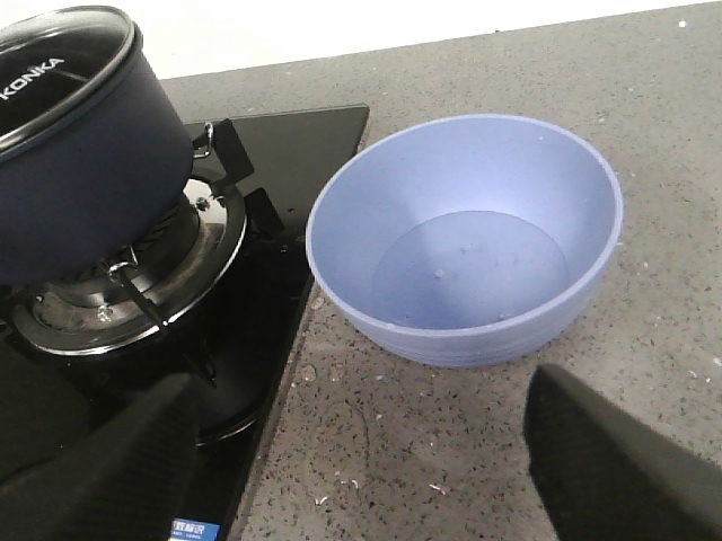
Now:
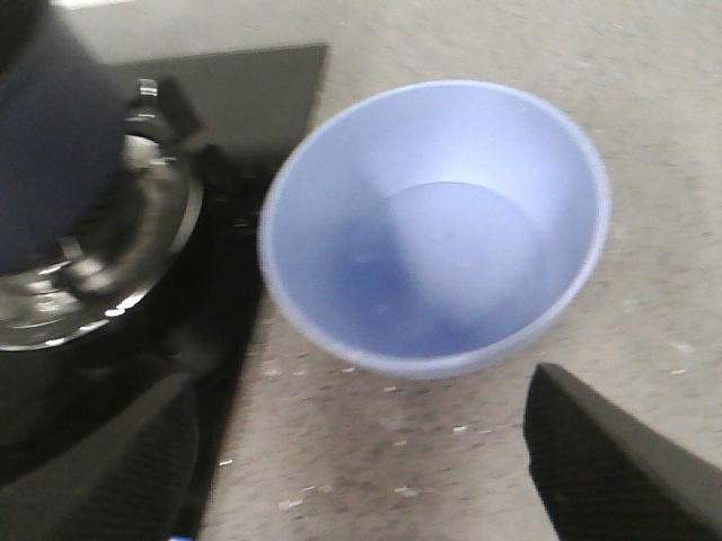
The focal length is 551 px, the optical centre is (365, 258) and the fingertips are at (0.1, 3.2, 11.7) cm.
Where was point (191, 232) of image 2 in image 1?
[234, 257]
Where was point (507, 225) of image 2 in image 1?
[531, 245]
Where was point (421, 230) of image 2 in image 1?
[451, 251]
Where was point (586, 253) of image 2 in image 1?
[603, 248]
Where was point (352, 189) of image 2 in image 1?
[387, 214]
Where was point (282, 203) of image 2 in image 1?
[323, 213]
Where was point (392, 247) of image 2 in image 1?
[422, 263]
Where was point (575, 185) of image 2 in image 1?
[593, 200]
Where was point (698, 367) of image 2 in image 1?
out of view
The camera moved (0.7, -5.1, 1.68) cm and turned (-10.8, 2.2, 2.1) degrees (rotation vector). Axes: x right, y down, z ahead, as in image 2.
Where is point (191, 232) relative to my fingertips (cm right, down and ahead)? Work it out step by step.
In image 1: (234, 257)
Lens distortion: small
Without the rotation = (234, 257) rotated by (10.8, -2.2, -2.1) degrees = (207, 157)
Shift in y = 157 - 232 = -75 px
Pixels from centre = 157 - 258 = -101 px
Depth = (focal length × move down - pixels from centre × move ahead) / shift = (551 × (-5.1) - (-101) × 1.68) / (-75) = (-2810.1 - (-169.68)) / (-75) = -2640.42 / (-75) = 35.2 cm
Right of the camera = (x - centre x) × depth / focal length = (191 - 365) × 35.2 / 551 = -11.1 cm
Down from the camera = (y - centre y) × depth / focal length = (232 - 258) × 35.2 / 551 = -1.7 cm
From the fingertips = (right, down, depth) - fingertips = (-11.1, -1.7, 35.2) - (0.1, 3.2, 11.7) = (-11.2, -4.9, 23.5) cm
Would closing now pinch that exact spot? no
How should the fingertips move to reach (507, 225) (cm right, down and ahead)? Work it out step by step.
In image 1: (531, 245)
Lens distortion: small
Without the rotation = (531, 245) rotated by (10.8, -2.2, -2.1) degrees = (509, 134)
Shift in y = 134 - 225 = -91 px
Pixels from centre = 134 - 258 = -124 px
Depth = (focal length × move down - pixels from centre × move ahead) / shift = (551 × (-5.1) - (-124) × 1.68) / (-91) = (-2810.1 - (-208.32)) / (-91) = -2601.78 / (-91) = 28.6 cm
Right of the camera = (x - centre x) × depth / focal length = (507 - 365) × 28.6 / 551 = 7.4 cm
Down from the camera = (y - centre y) × depth / focal length = (225 - 258) × 28.6 / 551 = -1.7 cm
From the fingertips = (right, down, depth) - fingertips = (7.4, -1.7, 28.6) - (0.1, 3.2, 11.7) = (7.3, -4.9, 16.9) cm
Would closing now pinch that exact spot? no
